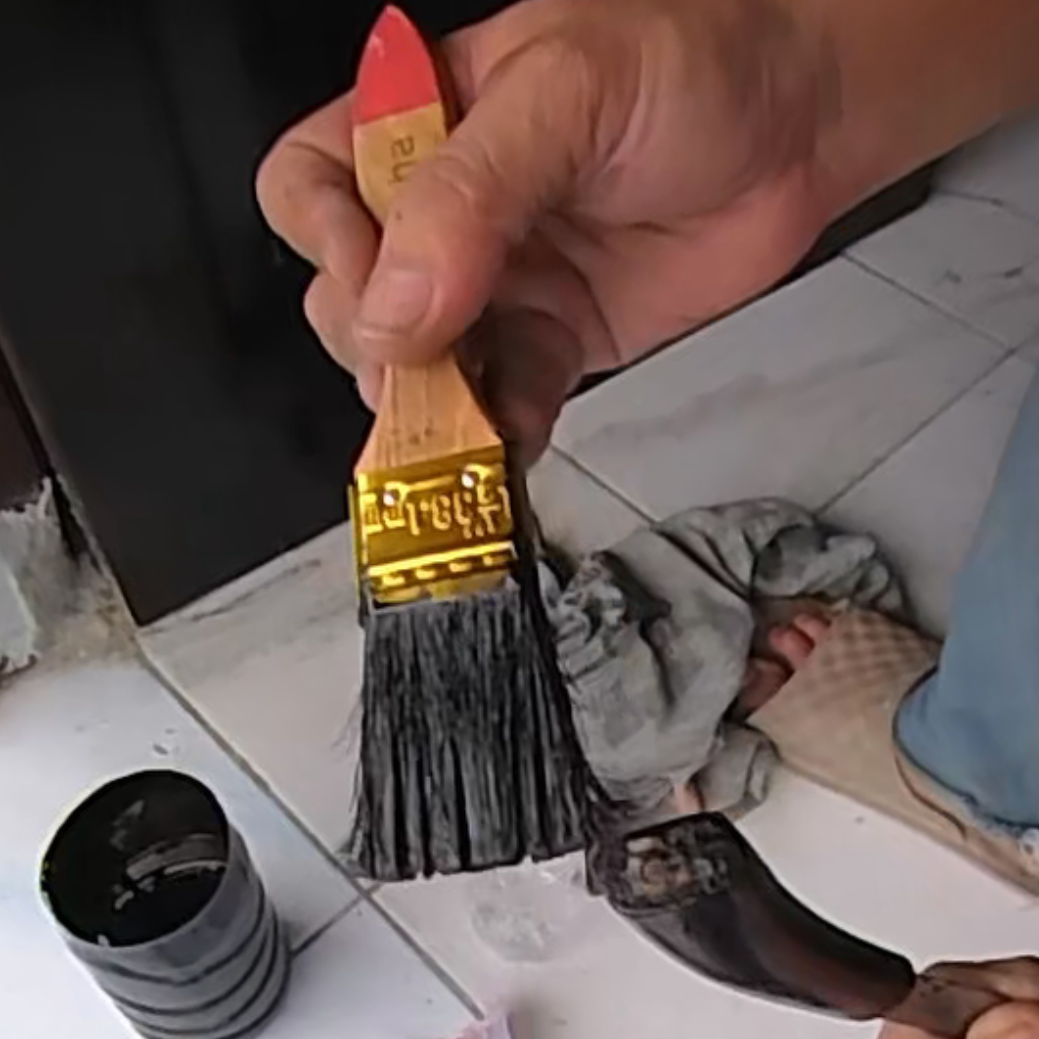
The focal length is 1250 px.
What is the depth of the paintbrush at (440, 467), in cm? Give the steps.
Edges: (402, 10), (396, 885)
Actual size across the view ≈ 15.8 cm
Apparent size = √((402 - 396)² + (885 - 10)²) = 875 px
Depth = focal length · actual size / apparent size = 1250 · 15.8 / 875 = 22.6 cm
